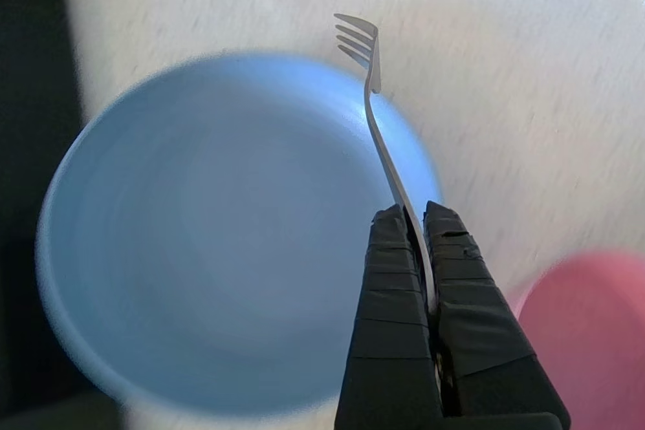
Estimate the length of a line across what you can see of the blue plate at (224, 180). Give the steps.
Actual size: about 19.3 cm
Edges: (160, 407), (261, 54)
Size in the image = sqrt((261 - 160)^2 + (407 - 54)^2) = 367 px
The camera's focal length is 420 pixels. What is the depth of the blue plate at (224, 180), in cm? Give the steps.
Depth = focal length * actual size / size in the image = 420 * 19.3 / 367 = 22.1 cm
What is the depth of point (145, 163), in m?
0.23
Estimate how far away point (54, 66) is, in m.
0.25
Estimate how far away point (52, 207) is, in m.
0.20
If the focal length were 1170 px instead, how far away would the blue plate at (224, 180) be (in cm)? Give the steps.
Depth = focal length * actual size / size in the image = 1170 * 19.3 / 367 = 61.5 cm
